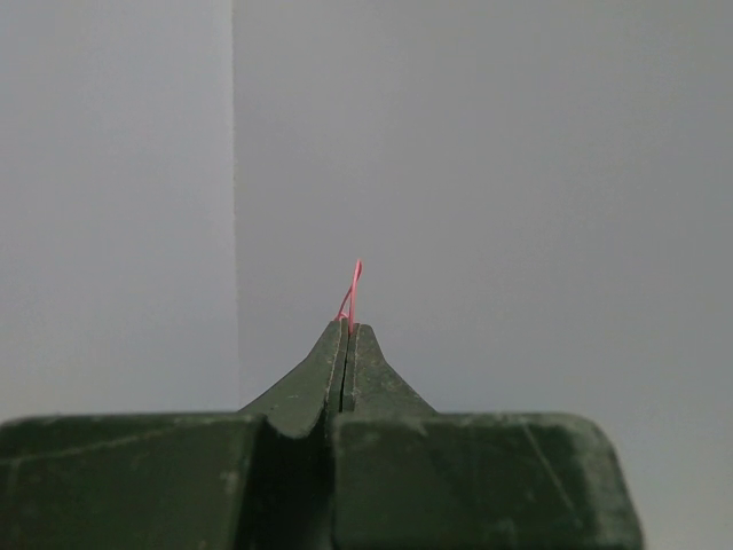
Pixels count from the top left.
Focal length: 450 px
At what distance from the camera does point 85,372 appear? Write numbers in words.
forty-six centimetres
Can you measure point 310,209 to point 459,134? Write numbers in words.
twenty-two centimetres
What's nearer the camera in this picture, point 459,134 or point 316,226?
point 459,134
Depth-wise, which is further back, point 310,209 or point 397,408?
point 310,209
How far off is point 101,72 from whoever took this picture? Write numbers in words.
forty-one centimetres
